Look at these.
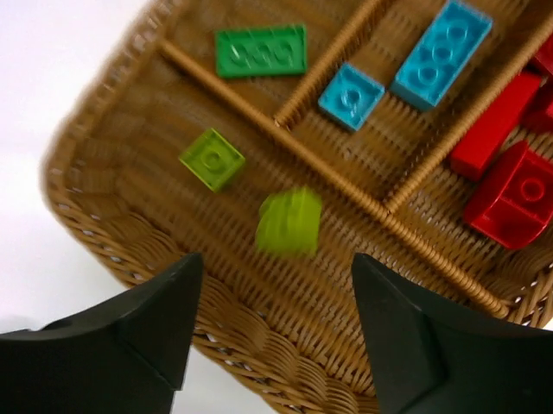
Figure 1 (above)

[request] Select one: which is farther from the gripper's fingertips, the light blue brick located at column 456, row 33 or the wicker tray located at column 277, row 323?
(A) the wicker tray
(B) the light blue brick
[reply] (B)
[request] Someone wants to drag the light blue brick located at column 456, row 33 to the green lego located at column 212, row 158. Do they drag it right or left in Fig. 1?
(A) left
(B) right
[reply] (A)
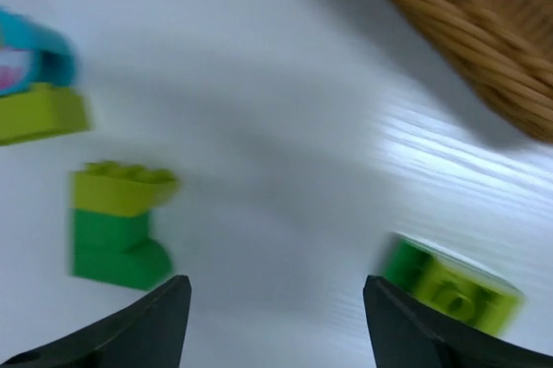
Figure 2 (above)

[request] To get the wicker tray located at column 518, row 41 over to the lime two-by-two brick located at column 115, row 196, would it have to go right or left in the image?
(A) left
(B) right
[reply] (A)
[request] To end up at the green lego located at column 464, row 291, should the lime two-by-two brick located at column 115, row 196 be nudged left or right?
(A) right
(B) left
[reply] (A)
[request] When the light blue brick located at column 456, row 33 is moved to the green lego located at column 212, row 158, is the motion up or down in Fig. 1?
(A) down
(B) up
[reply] (A)
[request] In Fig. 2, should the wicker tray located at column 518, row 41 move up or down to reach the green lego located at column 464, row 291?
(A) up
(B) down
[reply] (B)
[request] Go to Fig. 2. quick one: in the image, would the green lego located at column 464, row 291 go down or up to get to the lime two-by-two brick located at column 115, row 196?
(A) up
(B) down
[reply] (A)
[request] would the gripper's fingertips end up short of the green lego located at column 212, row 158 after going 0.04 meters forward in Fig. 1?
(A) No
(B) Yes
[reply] (B)
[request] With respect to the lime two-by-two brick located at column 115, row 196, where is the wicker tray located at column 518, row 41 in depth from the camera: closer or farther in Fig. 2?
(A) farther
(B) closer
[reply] (B)
